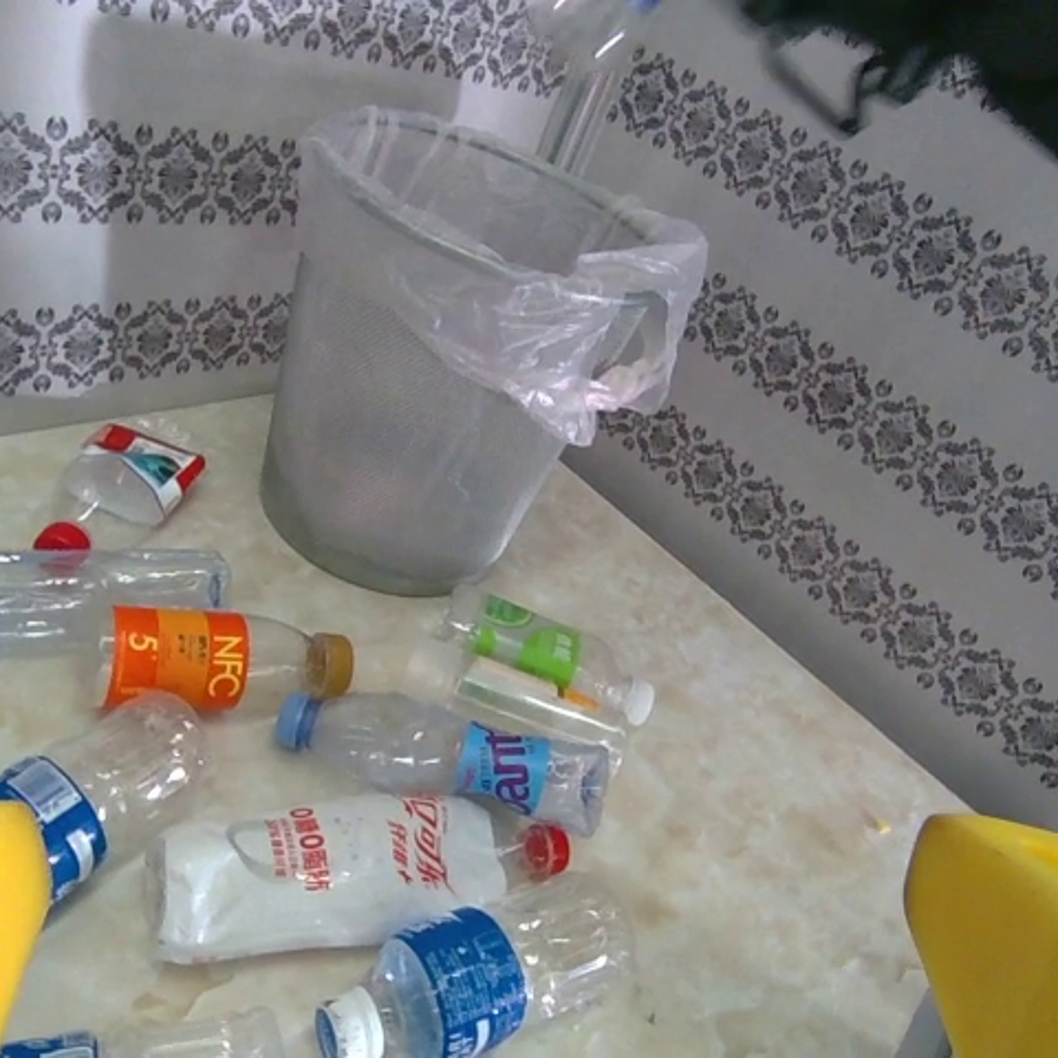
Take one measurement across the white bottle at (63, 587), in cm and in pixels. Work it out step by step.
Actual size ≈ 5.8 cm
Endpoints: (63, 552), (63, 649)
Apparent size = 649 - 552 = 97 px
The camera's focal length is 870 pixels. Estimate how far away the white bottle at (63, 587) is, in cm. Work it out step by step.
Depth = focal length × actual size / apparent size = 870 × 5.8 / 97 = 52.0 cm
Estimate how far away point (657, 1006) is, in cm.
48.5
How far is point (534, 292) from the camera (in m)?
0.486
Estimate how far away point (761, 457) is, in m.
0.816
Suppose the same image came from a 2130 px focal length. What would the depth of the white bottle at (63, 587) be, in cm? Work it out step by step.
Depth = focal length × actual size / apparent size = 2130 × 5.8 / 97 = 127.4 cm
